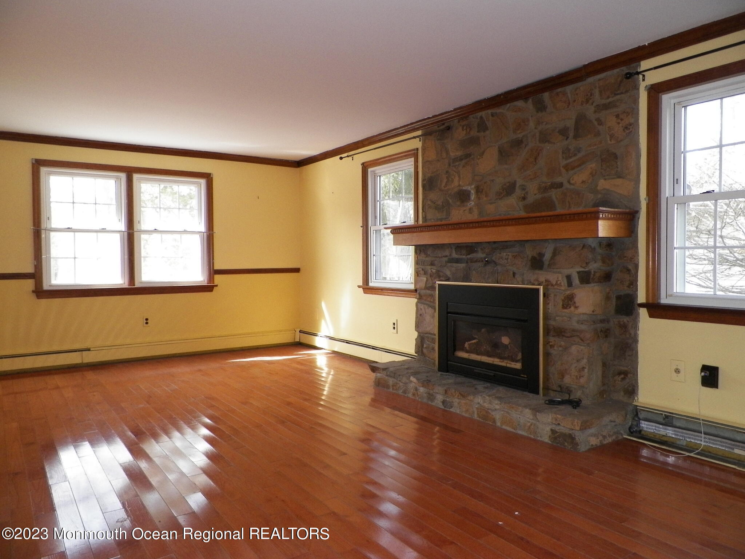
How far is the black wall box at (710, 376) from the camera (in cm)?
297.0
